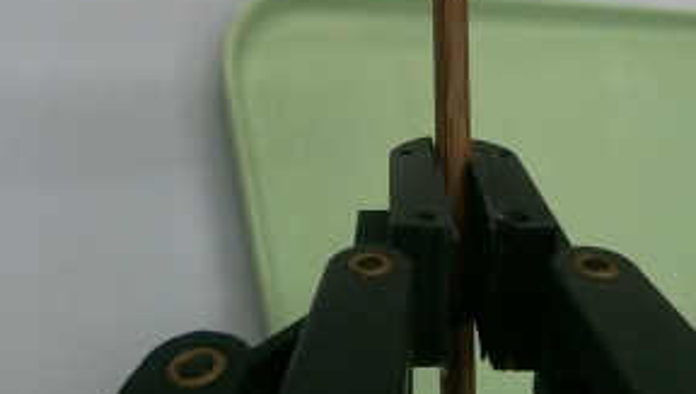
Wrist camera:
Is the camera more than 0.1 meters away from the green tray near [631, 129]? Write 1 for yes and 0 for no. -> 1
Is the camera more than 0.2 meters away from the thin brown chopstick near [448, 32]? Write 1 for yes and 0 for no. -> 0
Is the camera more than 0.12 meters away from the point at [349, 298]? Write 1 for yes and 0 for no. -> 0
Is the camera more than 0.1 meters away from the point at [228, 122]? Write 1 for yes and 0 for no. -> 1
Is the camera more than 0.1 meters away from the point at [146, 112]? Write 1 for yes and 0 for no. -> 1
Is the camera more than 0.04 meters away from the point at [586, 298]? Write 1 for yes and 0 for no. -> 1
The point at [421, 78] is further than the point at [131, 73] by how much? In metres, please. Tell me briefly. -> About 0.035 meters.
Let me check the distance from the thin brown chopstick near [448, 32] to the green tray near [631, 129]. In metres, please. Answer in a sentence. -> My estimate is 0.177 meters.
